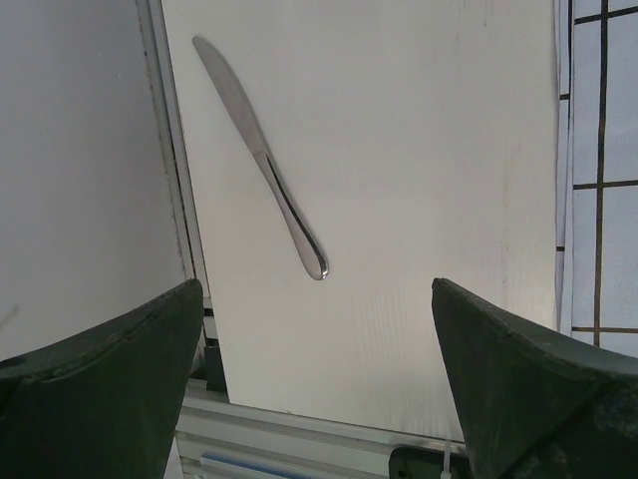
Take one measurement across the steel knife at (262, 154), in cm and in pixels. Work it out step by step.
Actual span ≈ 18.9 cm
Edge pixels: (204, 39), (324, 278)
Span in pixels = √((324 − 204)² + (278 − 39)²) = 267 px
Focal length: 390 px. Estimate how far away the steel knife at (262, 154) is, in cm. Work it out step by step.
Distance from the camera = focal length × actual span ÷ span in pixels = 390 × 18.9 ÷ 267 = 27.6 cm
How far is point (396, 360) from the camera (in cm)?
27.2
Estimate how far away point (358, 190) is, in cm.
25.4
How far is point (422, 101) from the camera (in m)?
0.23
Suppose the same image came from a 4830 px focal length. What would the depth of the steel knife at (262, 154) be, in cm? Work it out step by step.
Distance from the camera = focal length × actual span ÷ span in pixels = 4830 × 18.9 ÷ 267 = 341.9 cm
